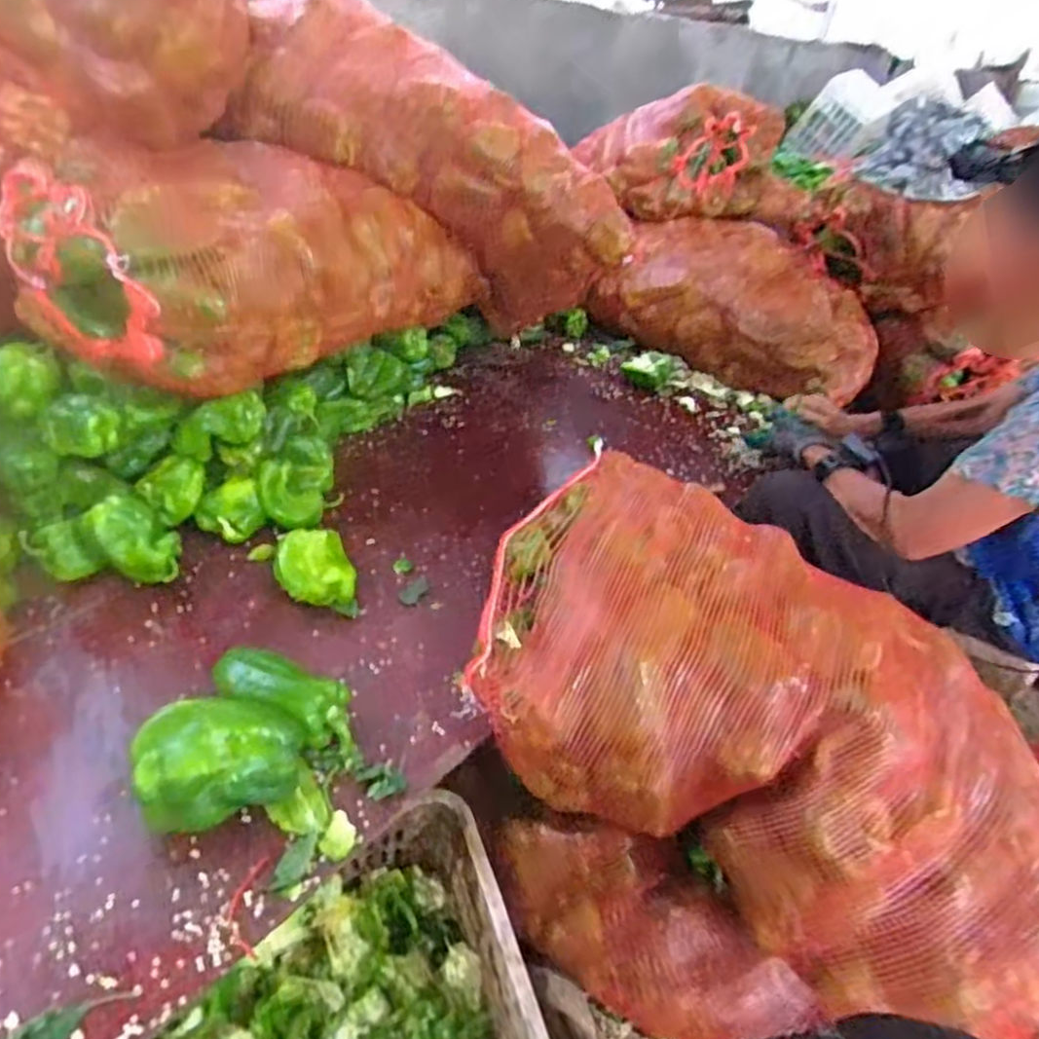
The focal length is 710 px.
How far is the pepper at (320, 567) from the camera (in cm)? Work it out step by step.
Edge pixels: (319, 528), (319, 608)
Real size ≈ 10.5 cm
Size in pixels = 608 − 528 = 80 px
Distance from the camera = focal length × real size ÷ size in pixels = 710 × 10.5 ÷ 80 = 93.2 cm
